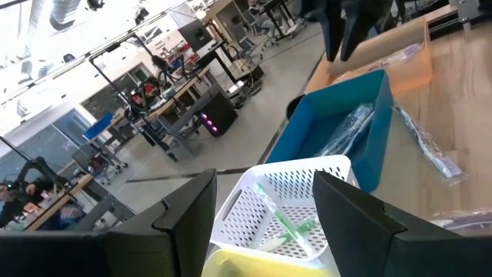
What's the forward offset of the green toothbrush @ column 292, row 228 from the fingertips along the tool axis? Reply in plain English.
206 mm along the approach axis.
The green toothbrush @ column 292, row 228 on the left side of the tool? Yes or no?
No.
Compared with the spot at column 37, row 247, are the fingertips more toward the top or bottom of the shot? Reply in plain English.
The fingertips are closer to the top edge than the spot at column 37, row 247.
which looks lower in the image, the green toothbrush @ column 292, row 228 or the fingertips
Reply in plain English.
In the image, the green toothbrush @ column 292, row 228 appears lower than the fingertips.
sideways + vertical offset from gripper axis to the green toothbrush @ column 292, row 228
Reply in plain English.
Move the gripper 56 mm right and 192 mm down.
